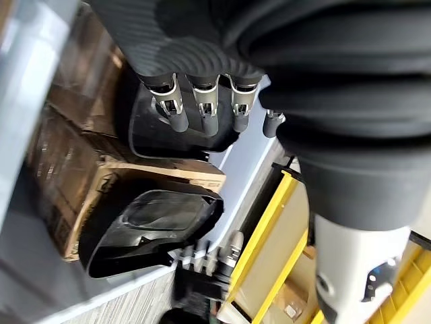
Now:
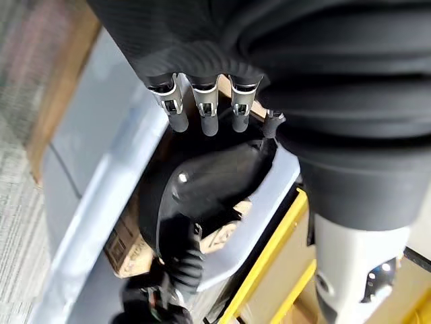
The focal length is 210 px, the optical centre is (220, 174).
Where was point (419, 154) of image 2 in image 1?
on the gripper
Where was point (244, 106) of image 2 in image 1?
on the gripper
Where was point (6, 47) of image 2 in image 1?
out of view
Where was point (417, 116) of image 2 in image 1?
on the gripper
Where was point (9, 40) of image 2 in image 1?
out of view
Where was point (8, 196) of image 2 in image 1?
out of view
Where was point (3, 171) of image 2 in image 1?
out of view
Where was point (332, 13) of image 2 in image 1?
on the gripper
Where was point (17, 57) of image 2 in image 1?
out of view
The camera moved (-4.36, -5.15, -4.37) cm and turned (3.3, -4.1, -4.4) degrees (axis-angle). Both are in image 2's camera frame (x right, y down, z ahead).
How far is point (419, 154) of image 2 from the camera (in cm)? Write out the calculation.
Match in image 1: it moves with the camera, so can't triangulate
Estimated depth: about 4.8 cm
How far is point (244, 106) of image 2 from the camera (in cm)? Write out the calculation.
Match in image 1: it moves with the camera, so can't triangulate
Estimated depth: about 15.0 cm
